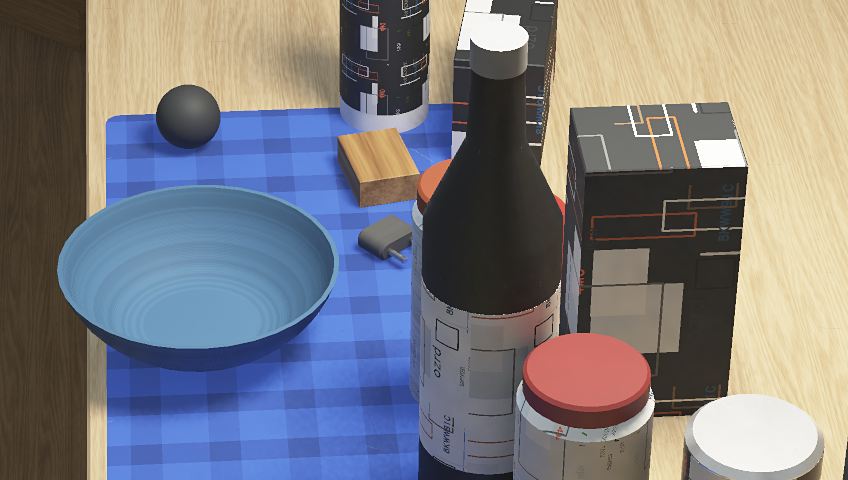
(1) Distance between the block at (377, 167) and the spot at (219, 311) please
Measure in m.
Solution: My estimate is 0.17 m.
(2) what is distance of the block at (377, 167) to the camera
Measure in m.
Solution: Estimated at 1.96 m.
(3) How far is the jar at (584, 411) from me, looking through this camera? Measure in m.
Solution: I'd estimate 1.58 m.
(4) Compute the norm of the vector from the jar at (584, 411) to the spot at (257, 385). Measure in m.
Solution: 0.29 m
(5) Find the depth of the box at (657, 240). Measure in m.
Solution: Estimated at 1.71 m.
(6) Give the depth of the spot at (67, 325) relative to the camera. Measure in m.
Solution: I'd estimate 2.97 m.
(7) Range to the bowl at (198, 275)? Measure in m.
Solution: Roughly 1.88 m.
